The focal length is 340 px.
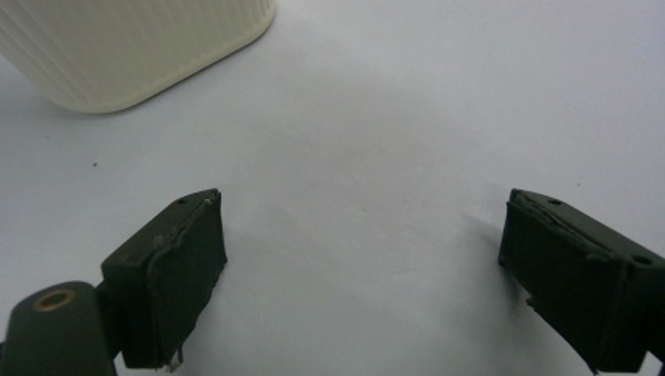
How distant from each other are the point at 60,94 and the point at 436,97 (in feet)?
0.436

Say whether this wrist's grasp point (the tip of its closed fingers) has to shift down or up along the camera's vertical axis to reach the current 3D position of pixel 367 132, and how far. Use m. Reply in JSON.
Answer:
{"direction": "up", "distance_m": 0.026}

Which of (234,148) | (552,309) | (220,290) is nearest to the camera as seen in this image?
(552,309)

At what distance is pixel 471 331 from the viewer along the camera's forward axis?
92mm

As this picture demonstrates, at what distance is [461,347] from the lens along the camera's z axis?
3.56 inches

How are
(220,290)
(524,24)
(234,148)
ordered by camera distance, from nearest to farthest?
(220,290), (234,148), (524,24)

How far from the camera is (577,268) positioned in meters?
0.065

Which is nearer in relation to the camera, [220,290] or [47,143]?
[220,290]

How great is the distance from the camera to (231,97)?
5.05 inches

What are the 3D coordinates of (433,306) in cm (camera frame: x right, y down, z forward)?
(2.8, 3.3, 9.5)

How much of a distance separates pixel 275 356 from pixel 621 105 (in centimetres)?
15.0

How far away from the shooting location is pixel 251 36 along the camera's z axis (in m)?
0.139

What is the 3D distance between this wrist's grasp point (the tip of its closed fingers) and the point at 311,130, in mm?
33

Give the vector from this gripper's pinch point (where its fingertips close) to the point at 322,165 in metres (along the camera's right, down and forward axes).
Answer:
(-0.012, -0.014, 0.003)

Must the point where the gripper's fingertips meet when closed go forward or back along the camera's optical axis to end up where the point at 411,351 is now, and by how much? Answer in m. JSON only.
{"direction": "back", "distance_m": 0.023}

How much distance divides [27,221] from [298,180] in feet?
0.282

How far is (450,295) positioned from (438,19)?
0.117 meters

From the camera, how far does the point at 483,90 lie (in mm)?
130

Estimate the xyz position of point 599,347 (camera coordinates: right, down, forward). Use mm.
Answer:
(48, 29, 61)

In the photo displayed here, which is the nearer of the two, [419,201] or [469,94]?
[419,201]

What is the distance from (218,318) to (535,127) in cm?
12.3

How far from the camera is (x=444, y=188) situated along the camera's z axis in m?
0.111

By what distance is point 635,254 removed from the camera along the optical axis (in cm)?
5.9

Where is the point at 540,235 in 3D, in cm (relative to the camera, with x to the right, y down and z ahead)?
(4.5, 1.1, 7.4)

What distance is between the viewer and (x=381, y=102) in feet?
0.418

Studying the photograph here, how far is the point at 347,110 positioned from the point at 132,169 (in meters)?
0.077

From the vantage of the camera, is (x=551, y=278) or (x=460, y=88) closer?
(x=551, y=278)
